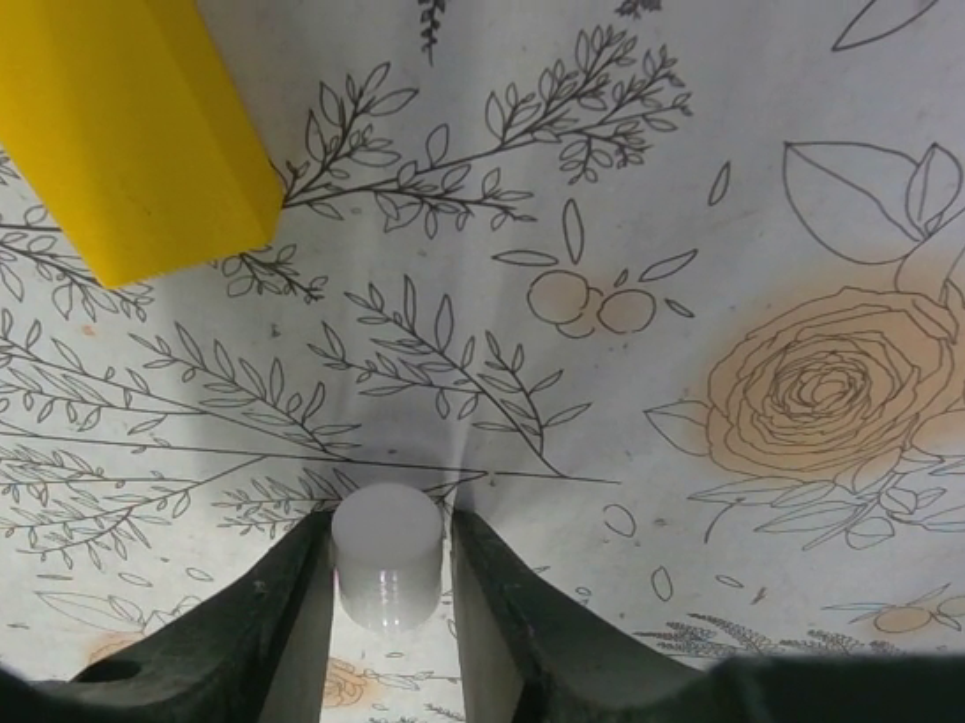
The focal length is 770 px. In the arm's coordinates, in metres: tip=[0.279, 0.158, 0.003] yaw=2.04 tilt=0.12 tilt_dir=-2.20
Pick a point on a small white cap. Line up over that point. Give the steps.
Small white cap: at (385, 524)
Spot straight below the gripper: (391, 525)
Offset right in the picture ~ 0.000 m
Offset up in the picture ~ 0.013 m
Picture right, in the arm's axes = (cos(yaw), sin(yaw)) = (cos(2.04), sin(2.04)) = (-0.452, 0.892)
Picture up, in the arm's axes = (-sin(yaw), cos(yaw)) = (-0.892, -0.452)
Move = offset right * picture right + offset up * picture up = 0.000 * (-0.452, 0.892) + 0.013 * (-0.892, -0.452) = (-0.012, -0.006) m
Target = tip + move = (0.279, 0.158) + (-0.012, -0.006) = (0.267, 0.152) m
Length of the move = sqrt((-0.012)**2 + (-0.006)**2) = 0.013 m
Lined up already (within 0.02 m)? 0.013 < 0.02, so yes
